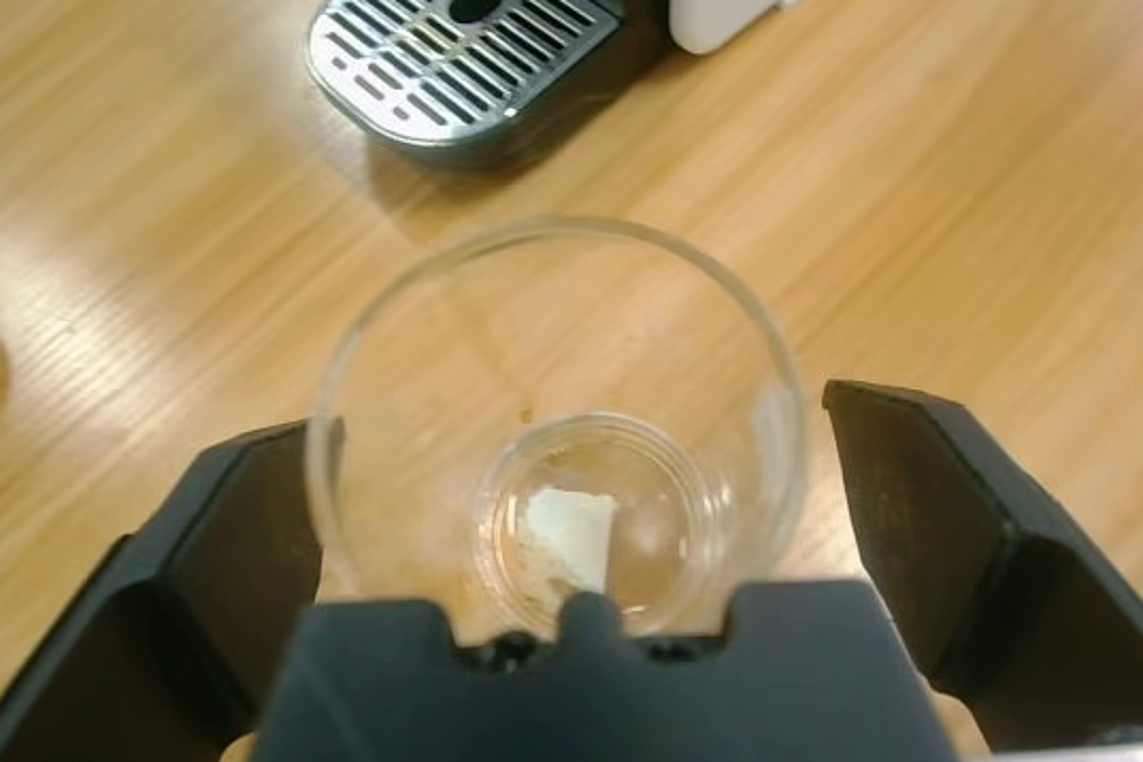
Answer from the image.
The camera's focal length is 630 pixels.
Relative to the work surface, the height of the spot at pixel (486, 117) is 2.6 cm.
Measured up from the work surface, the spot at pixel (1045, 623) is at 8.7 cm.
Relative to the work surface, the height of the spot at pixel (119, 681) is 9.8 cm.
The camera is 16.6 cm above the work surface.
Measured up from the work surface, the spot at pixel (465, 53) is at 2.6 cm.
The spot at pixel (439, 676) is 11.3 cm above the work surface.
